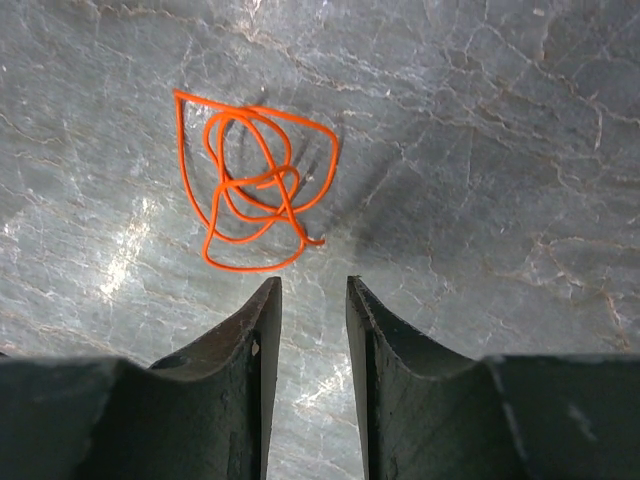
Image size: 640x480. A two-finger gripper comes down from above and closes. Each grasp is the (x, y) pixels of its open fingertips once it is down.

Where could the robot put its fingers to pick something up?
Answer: [[164, 198], [335, 201]]

